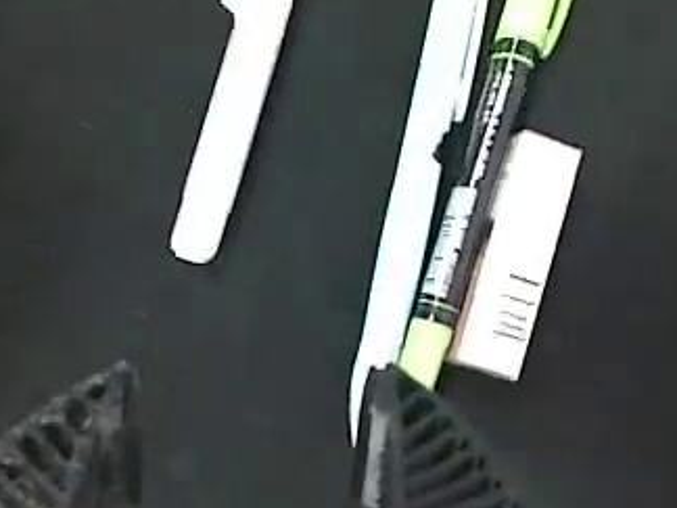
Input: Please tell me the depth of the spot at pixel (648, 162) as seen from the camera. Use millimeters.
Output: 267 millimeters
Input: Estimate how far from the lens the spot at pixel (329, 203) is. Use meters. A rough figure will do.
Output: 0.25 meters
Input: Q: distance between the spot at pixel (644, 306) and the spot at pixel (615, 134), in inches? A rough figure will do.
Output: 2 inches
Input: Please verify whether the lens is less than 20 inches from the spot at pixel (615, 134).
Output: yes
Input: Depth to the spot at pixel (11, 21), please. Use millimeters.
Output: 241 millimeters
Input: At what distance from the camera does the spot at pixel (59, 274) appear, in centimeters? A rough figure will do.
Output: 24 centimeters
